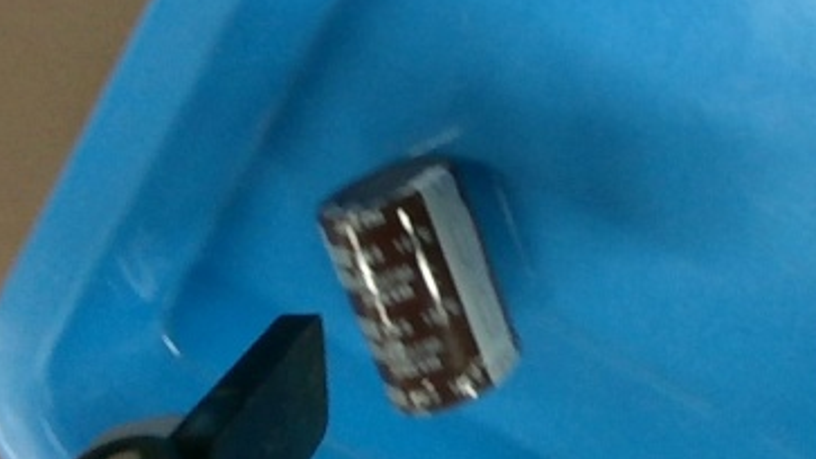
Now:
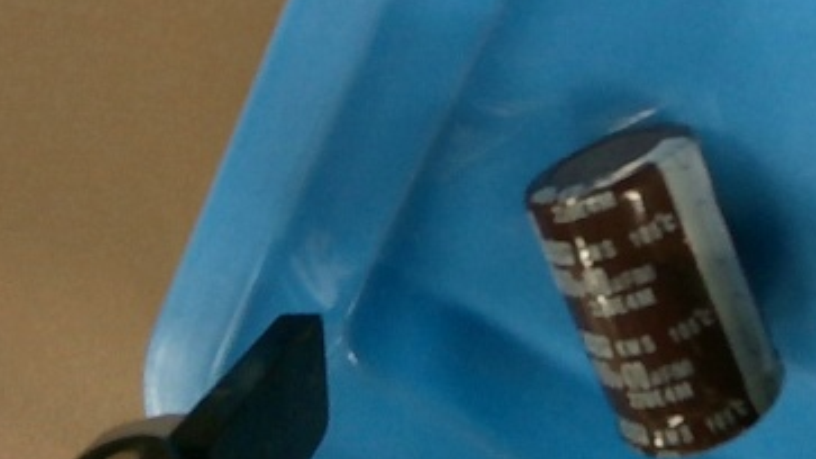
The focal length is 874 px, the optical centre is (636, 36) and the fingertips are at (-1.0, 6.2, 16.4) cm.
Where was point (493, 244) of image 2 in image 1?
[295, 245]
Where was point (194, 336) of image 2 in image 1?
[27, 325]
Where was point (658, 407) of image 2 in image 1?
[413, 376]
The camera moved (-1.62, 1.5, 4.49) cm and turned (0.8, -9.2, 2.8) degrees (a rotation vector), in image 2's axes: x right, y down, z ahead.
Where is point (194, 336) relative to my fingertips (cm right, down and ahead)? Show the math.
In image 1: (27, 325)
Lens distortion: small, but there's too little parallax to triangulate reliably
Depth by eye ~ 14.5 cm
Right of the camera = (x - centre x) * depth / focal length = (194 - 636) * 14.5 / 874 = -7.3 cm
Down from the camera = (y - centre y) * depth / focal length = (336 - 36) * 14.5 / 874 = 5.0 cm
From the fingertips = (right, down, depth) - fingertips = (-7.3, 5.0, 14.5) - (-1.0, 6.2, 16.4) = (-6.3, -1.2, -1.9) cm
Between the fingers? no
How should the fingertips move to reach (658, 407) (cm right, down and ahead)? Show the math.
In image 1: (413, 376)
Lens distortion: small
Corrected for the turn = (413, 376) rotated by (-0.8, 9.2, -2.8) degrees = (574, 388)
Disparity in x = 574 - 658 = -84 px
Pixels from centre = 574 - 636 = -62 px
Depth = (focal length * move right - pixels from centre * move ahead) / disparity = (874 * (-1.62) - (-62) * 4.49) / (-84) = (-1415.88 - (-278.38)) / (-84) = -1137.5 / (-84) = 13.5 cm
Right of the camera = (x - centre x) * depth / focal length = (658 - 636) * 13.5 / 874 = 0.3 cm
Down from the camera = (y - centre y) * depth / focal length = (407 - 36) * 13.5 / 874 = 5.7 cm
From the fingertips = (right, down, depth) - fingertips = (0.3, 5.7, 13.5) - (-1.0, 6.2, 16.4) = (1.3, -0.5, -2.9) cm
Between the fingers? maybe
